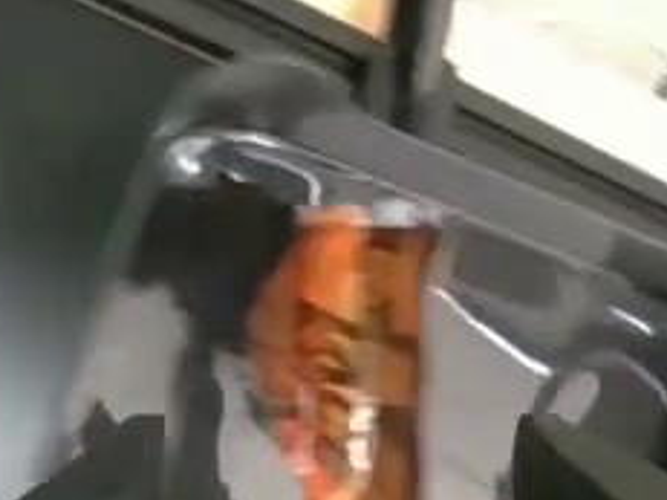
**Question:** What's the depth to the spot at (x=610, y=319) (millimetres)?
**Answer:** About 303 mm.

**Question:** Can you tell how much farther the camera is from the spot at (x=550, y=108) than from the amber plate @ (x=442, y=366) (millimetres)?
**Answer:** I'd need a view that shows the amber plate, and this one doesn't.

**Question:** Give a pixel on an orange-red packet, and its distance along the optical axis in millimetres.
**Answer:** (x=350, y=414), 194 mm

